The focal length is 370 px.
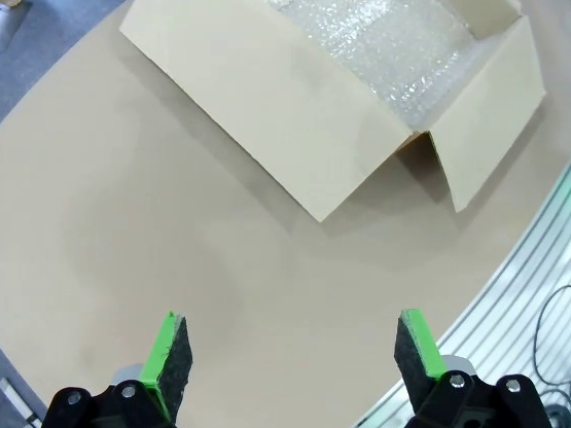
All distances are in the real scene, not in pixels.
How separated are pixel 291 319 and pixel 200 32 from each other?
0.326m

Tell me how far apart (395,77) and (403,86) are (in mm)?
15

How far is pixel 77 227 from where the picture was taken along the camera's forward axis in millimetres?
392

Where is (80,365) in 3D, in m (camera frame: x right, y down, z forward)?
(-0.246, 0.183, 0.377)

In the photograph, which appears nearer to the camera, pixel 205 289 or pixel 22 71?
pixel 205 289

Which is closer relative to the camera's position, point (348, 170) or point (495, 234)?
point (348, 170)

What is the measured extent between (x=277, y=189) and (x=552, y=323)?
23.01 inches

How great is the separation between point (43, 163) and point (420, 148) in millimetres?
464

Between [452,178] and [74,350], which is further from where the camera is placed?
[74,350]

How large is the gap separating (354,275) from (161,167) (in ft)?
0.815

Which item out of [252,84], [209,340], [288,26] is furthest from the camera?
[209,340]

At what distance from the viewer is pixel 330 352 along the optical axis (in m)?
0.395

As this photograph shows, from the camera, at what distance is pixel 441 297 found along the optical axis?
407 mm

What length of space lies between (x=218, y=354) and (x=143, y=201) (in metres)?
0.191

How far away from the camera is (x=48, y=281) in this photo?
384mm

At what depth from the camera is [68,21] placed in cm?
143.5

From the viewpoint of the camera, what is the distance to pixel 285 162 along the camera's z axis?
1.223 ft

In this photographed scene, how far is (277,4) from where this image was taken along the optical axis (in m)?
0.418

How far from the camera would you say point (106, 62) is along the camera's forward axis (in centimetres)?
41.2

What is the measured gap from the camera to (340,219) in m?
0.410

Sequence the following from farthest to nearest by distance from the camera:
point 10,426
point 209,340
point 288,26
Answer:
point 10,426 > point 209,340 > point 288,26

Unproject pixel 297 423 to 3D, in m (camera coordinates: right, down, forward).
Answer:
(0.015, 0.242, 0.385)

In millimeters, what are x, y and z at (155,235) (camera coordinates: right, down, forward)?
(-144, 23, 397)
